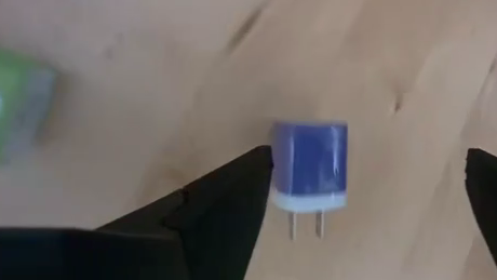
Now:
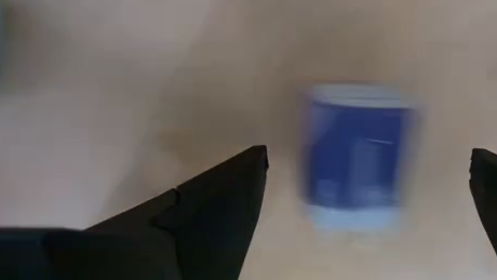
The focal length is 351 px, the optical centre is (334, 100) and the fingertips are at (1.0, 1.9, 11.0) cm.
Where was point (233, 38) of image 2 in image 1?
[221, 91]
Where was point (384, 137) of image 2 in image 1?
[329, 145]
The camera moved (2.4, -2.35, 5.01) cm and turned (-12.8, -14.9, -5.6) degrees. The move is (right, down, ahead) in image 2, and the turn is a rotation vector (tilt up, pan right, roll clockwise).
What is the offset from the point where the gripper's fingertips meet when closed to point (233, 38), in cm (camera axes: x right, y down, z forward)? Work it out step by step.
In image 1: (221, 91)
Lens distortion: small
With the camera's turn undone = (221, 91) rotated by (12.8, 14.9, 5.6) degrees = (319, 6)
Disparity in x = 319 - 233 = 86 px
Pixels from centre = 319 - 334 = -15 px
Depth = (focal length * move right - pixels from centre * move ahead) / disparity = (351 * 2.4 - (-15) * 5.01) / 86 = (842.4 - (-75.15)) / 86 = 917.55 / 86 = 10.7 cm
Right of the camera = (x - centre x) * depth / focal length = (233 - 334) * 10.7 / 351 = -3.1 cm
Down from the camera = (y - centre y) * depth / focal length = (38 - 100) * 10.7 / 351 = -1.9 cm
Offset = (right, down, depth) - fingertips = (-3.1, -1.9, 10.7) - (1.0, 1.9, 11.0) = (-4.1, -3.8, -0.3) cm
Would closing now pinch that exact spot? no
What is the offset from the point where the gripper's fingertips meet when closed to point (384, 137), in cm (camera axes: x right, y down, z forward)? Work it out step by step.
In image 1: (329, 145)
Lens distortion: small
With the camera's turn undone = (329, 145) rotated by (12.8, 14.9, 5.6) degrees = (422, 70)
Disparity in y = 70 - 137 = -67 px
Pixels from centre = 70 - 100 = -30 px
Depth = (focal length * move down - pixels from centre * move ahead) / disparity = (351 * (-2.35) - (-30) * 5.01) / (-67) = (-824.85 - (-150.3)) / (-67) = -674.55 / (-67) = 10.1 cm
Right of the camera = (x - centre x) * depth / focal length = (384 - 334) * 10.1 / 351 = 1.4 cm
Down from the camera = (y - centre y) * depth / focal length = (137 - 100) * 10.1 / 351 = 1.1 cm
Offset = (right, down, depth) - fingertips = (1.4, 1.1, 10.1) - (1.0, 1.9, 11.0) = (0.4, -0.8, -0.9) cm
Would closing now pinch that exact spot? maybe
